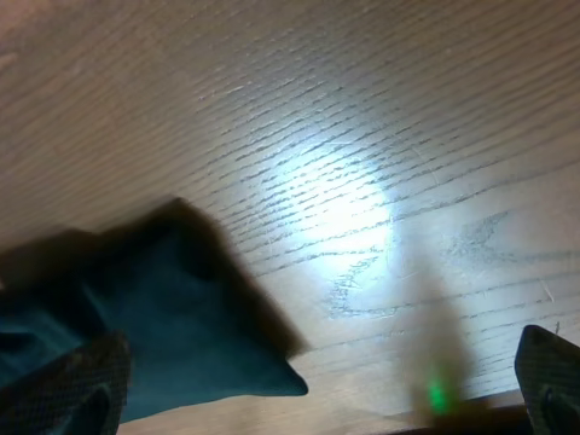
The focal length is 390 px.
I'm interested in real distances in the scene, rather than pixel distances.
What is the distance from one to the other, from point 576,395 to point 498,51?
0.147 m

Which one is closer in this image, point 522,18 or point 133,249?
point 522,18

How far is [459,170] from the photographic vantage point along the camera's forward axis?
0.195 meters

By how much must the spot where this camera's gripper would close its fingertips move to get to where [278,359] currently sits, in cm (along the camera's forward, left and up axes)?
(16.5, 1.4, -5.9)

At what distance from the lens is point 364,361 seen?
0.941 ft

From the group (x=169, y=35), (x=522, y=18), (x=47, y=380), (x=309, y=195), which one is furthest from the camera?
(x=309, y=195)

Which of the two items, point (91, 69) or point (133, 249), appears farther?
point (133, 249)

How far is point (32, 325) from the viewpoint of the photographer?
245mm

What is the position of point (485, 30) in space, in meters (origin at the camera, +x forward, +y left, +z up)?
(0.160, -0.083, 0.080)

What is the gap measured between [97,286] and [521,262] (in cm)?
25.0

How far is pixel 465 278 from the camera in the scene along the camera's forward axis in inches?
9.15

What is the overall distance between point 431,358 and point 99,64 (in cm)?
27.3

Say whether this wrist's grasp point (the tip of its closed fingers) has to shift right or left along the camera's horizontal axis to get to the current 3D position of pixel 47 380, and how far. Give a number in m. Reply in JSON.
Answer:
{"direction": "left", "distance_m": 0.051}

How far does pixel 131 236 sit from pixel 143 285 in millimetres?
36

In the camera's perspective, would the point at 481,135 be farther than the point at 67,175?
No

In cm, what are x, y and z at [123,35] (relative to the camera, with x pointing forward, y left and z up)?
(18.3, 7.5, 8.3)

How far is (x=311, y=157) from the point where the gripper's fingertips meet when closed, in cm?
12.6

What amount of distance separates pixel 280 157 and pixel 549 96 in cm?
13.0

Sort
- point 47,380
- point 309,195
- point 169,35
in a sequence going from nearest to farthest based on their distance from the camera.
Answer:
1. point 47,380
2. point 169,35
3. point 309,195

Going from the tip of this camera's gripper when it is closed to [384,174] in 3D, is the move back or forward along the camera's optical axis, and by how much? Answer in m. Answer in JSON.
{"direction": "forward", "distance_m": 0.108}

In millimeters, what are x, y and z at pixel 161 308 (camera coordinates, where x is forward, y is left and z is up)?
(231, 73, -52)

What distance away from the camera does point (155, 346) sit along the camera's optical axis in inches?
9.53

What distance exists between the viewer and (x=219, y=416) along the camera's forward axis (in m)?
0.350

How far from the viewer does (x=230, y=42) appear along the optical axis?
17.8 cm

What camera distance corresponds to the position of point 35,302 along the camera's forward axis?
247mm

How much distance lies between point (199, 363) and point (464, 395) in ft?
0.668

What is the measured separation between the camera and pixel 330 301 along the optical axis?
10.11 inches
